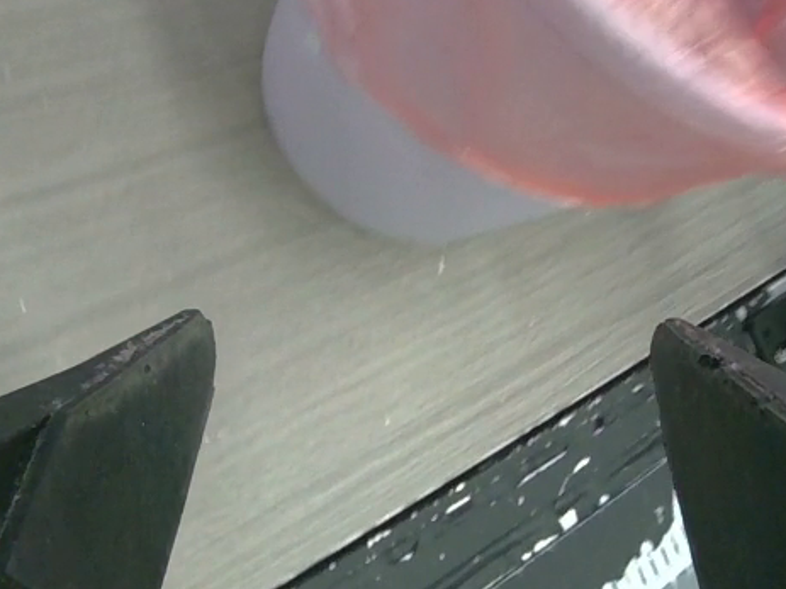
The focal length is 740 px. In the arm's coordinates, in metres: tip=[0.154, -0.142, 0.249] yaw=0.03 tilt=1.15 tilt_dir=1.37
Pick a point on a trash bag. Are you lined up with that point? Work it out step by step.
Trash bag: at (651, 14)
Spot straight below the gripper: (204, 376)
Error right in the picture ≈ 0.053 m
Error up in the picture ≈ 0.078 m
Picture right, in the arm's axes = (cos(yaw), sin(yaw)) = (cos(0.03), sin(0.03)) = (1.000, 0.030)
Picture up, in the arm's axes = (-sin(yaw), cos(yaw)) = (-0.030, 1.000)
Move = error right × picture right + error up × picture up = 0.053 × (1.000, 0.030) + 0.078 × (-0.030, 1.000) = (0.051, 0.080) m
New position = tip + move = (0.154, -0.142) + (0.051, 0.080) = (0.205, -0.062) m
Distance to move = √(0.051² + 0.080²) = 0.095 m
Lined up (within 0.02 m)? 0.095 ≥ 0.02, so no
